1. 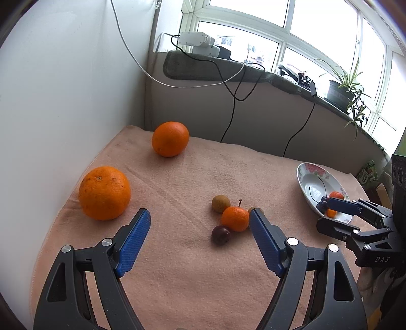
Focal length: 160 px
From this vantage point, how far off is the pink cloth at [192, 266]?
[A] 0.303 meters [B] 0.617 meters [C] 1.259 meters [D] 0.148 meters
[D] 0.148 meters
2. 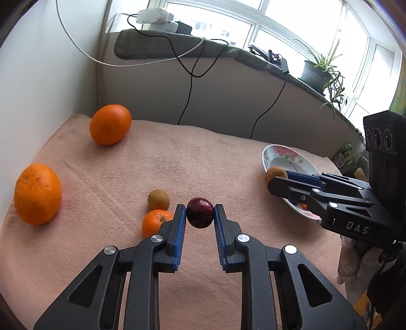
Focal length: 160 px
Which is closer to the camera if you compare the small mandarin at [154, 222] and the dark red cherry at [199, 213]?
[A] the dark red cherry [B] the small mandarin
[A] the dark red cherry
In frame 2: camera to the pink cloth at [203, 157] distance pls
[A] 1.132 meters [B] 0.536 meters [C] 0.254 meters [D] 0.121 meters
[C] 0.254 meters
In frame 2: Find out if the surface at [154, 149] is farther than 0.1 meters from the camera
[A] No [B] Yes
[B] Yes
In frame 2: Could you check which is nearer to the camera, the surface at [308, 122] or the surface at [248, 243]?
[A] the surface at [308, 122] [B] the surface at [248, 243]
[B] the surface at [248, 243]
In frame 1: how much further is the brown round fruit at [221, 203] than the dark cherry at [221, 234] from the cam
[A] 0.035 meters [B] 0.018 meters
[A] 0.035 meters
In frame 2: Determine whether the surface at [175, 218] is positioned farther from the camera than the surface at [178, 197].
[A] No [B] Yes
[A] No
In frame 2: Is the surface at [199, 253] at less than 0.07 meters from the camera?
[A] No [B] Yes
[A] No
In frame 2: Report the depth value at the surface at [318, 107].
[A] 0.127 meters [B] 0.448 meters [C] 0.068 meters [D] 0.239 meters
[B] 0.448 meters
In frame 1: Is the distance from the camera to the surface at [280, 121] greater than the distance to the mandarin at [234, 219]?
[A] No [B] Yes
[B] Yes
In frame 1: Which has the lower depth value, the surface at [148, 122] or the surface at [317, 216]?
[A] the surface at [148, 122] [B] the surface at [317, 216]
[B] the surface at [317, 216]
